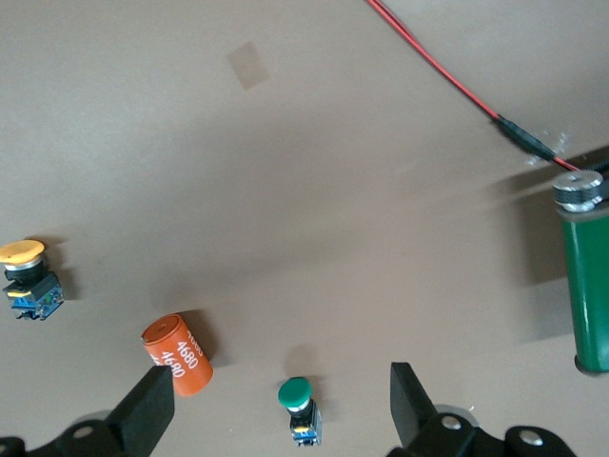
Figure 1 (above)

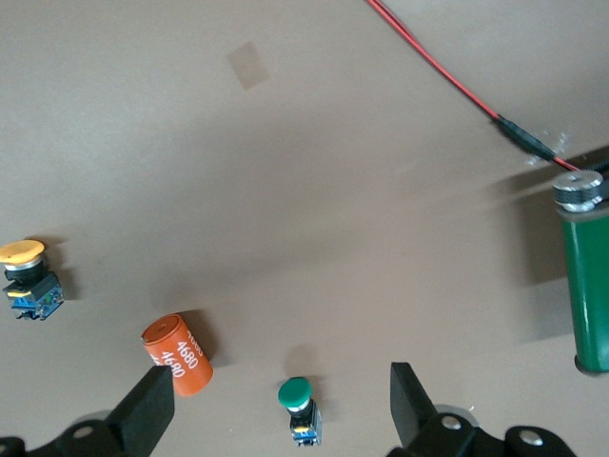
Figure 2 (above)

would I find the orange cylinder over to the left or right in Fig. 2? left
